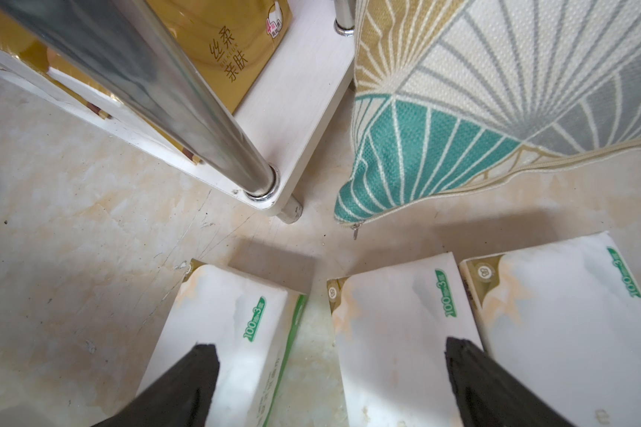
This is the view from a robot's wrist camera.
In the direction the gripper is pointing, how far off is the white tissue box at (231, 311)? Around 0.070 metres
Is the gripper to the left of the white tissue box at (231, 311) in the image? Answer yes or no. No
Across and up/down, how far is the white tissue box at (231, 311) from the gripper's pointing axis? Left: 0.072 metres, down: 0.047 metres
